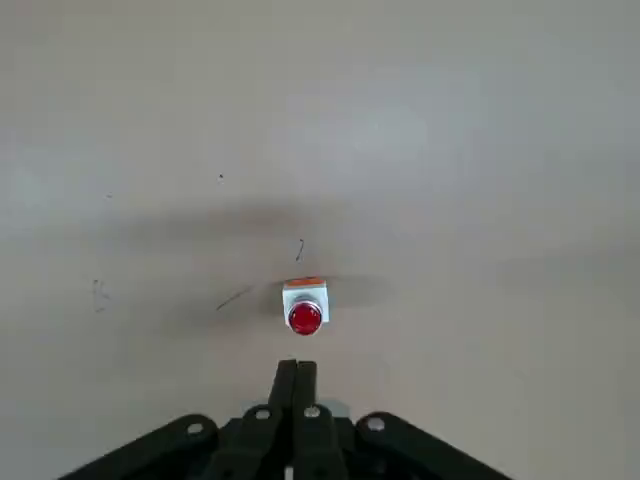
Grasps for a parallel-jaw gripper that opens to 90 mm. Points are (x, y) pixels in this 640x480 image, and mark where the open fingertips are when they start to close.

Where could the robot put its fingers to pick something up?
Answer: [[309, 264], [309, 342]]

